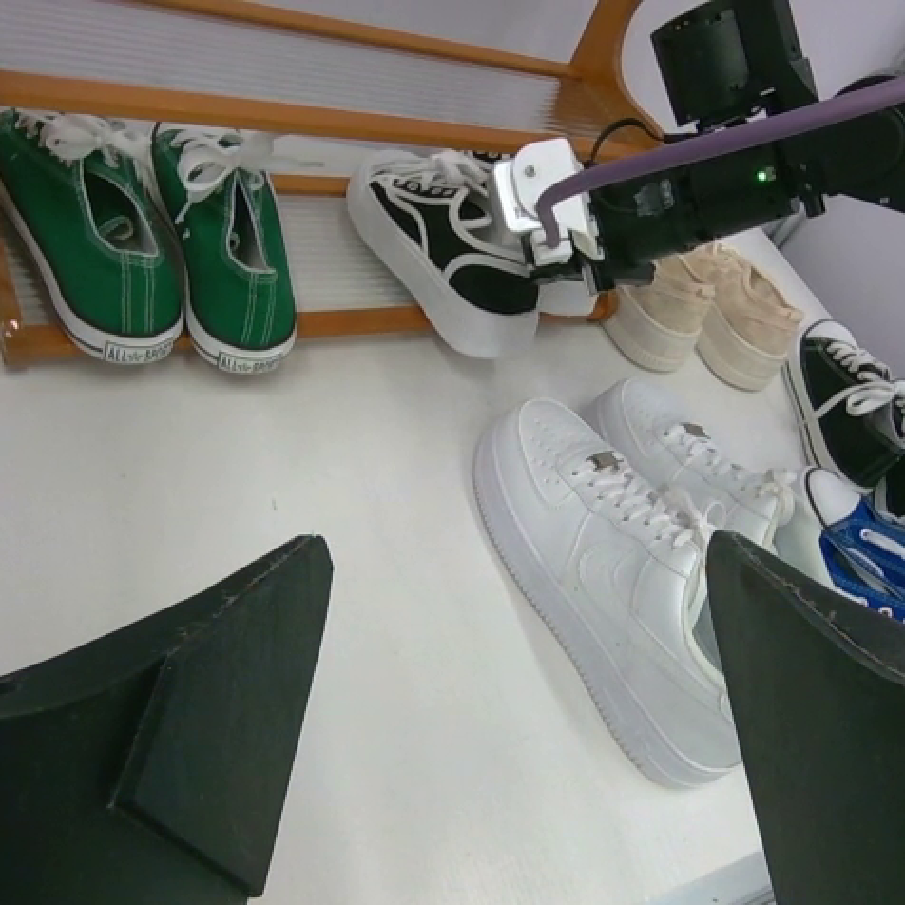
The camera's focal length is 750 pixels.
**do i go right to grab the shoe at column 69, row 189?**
no

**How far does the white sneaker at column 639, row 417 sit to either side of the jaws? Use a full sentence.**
The lateral move that lines the hand up with the white sneaker at column 639, row 417 is 0.09 m to the right.

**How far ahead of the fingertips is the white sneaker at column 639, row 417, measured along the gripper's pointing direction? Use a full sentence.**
Moving straight along its axis, the tool tip reaches the level of the white sneaker at column 639, row 417 after 0.31 m.

